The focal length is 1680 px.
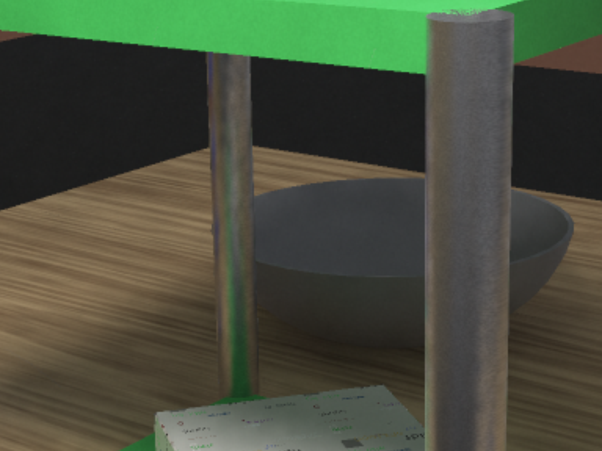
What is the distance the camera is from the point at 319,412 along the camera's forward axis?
2.131 ft

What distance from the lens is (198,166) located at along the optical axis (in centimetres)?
125.6

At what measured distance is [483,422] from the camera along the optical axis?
389 millimetres

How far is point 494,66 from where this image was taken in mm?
366

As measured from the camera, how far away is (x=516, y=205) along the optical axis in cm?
94.9

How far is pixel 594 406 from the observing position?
2.599 ft

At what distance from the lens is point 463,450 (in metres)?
0.39
